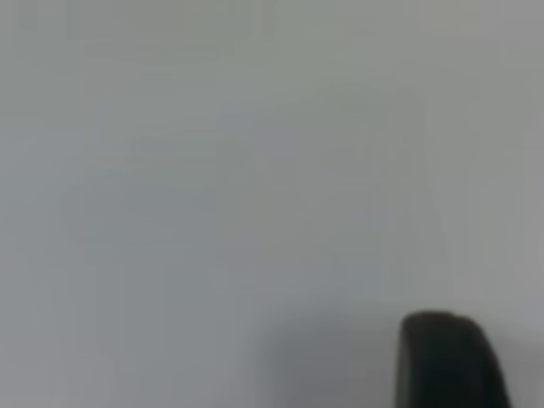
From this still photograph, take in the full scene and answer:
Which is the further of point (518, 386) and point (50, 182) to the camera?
point (50, 182)

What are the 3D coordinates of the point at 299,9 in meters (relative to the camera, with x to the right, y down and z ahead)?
(0.013, -0.090, 0.575)

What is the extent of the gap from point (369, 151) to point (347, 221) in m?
0.033

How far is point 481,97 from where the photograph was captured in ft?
1.841

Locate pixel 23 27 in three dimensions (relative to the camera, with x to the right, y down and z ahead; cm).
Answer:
(-11.8, -8.4, 59.3)

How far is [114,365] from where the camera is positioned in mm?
577

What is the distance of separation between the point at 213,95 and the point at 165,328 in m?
0.108

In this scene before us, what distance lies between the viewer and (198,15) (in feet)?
1.907

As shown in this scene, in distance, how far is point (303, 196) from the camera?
57.0 cm

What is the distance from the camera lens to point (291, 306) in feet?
1.861

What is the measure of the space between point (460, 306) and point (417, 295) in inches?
0.75

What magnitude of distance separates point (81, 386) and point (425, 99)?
203mm

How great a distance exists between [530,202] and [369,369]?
0.101 meters

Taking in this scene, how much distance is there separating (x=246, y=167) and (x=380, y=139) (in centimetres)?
6.2

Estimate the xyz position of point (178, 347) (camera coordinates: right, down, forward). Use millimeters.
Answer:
(-42, 64, 573)

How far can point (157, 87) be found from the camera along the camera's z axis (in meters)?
0.582

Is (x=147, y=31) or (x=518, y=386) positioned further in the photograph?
(x=147, y=31)

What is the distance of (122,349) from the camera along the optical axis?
0.577 m

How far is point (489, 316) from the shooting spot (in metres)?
0.555

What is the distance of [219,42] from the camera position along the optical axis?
0.579 m
